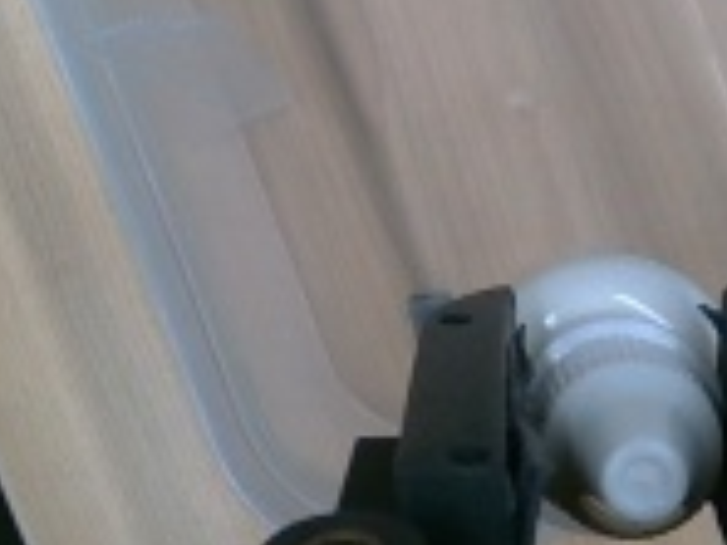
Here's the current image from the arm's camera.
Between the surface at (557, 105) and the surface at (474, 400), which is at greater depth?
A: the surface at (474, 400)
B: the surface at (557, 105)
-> B
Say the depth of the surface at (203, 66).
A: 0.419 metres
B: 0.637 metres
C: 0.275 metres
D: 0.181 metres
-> C
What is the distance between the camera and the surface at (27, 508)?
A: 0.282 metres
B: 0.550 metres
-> A
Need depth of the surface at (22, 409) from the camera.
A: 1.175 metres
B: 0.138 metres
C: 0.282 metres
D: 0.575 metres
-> C
